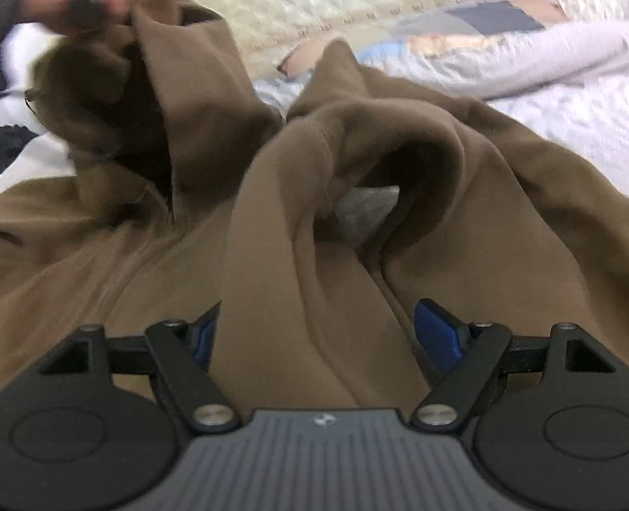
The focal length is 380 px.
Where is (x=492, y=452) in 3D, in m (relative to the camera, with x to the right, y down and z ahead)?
(0.027, 0.031, 0.048)

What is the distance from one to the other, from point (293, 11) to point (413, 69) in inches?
17.51

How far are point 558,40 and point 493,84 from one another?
166 millimetres

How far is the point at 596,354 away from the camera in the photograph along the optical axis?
0.070 m

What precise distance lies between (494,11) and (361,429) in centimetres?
89.2

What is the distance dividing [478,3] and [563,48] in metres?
0.361

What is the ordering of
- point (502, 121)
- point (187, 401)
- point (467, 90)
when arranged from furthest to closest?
point (467, 90) → point (502, 121) → point (187, 401)

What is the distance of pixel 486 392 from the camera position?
0.221 feet

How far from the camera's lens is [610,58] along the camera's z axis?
1.423 feet

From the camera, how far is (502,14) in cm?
62.5

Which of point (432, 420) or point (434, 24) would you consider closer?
point (432, 420)

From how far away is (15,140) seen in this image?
0.908 metres

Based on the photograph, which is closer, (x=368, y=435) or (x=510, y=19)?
(x=368, y=435)

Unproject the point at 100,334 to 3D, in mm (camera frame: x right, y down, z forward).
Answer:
(-53, 21, 83)

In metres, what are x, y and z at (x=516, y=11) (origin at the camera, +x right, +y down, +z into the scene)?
(0.442, -0.527, 0.625)

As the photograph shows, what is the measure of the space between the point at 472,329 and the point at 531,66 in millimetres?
525

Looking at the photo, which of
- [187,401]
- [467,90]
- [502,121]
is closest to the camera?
[187,401]

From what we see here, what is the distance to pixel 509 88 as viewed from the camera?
449mm

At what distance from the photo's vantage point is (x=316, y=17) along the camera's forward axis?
0.747 metres

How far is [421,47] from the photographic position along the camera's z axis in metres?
0.478

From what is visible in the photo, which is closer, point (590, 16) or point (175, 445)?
point (175, 445)

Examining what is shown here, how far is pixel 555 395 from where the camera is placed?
57mm

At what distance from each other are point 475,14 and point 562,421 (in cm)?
86.5
